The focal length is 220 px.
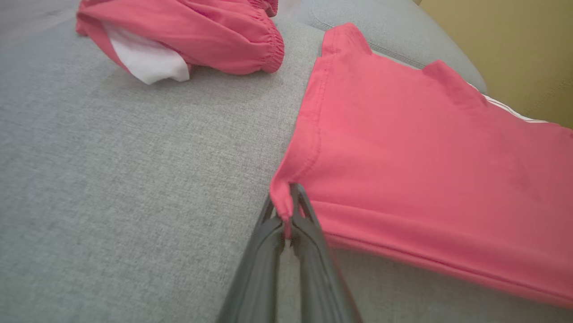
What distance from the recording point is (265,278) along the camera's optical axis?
0.06 metres

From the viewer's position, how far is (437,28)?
71.8 centimetres

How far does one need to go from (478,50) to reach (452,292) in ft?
3.03

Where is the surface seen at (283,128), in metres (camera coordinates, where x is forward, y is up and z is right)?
(0.167, 0.033, -0.002)

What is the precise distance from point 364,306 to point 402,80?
0.26m

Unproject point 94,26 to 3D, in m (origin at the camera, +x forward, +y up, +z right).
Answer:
(0.131, 0.092, -0.122)

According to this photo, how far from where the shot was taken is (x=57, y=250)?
0.10 meters

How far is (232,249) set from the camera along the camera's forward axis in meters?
0.11

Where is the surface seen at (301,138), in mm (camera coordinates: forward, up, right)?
(141, 21, 10)

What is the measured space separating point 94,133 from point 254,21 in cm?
13.6

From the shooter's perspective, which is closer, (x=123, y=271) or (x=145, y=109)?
(x=123, y=271)

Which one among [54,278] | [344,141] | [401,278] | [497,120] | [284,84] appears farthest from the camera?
[497,120]

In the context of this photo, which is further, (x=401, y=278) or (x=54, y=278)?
(x=401, y=278)

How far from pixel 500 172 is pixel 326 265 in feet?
0.73

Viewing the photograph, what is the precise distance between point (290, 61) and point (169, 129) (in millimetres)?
147

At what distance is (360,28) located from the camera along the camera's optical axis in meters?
0.50

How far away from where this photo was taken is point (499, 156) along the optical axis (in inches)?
7.99

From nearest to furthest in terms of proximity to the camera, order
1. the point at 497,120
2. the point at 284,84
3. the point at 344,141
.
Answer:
1. the point at 344,141
2. the point at 284,84
3. the point at 497,120

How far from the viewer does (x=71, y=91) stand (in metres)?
0.14

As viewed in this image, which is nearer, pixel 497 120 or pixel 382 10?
pixel 497 120

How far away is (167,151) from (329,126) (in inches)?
4.56

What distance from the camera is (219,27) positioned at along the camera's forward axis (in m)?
0.15

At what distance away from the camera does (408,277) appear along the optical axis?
0.423 ft
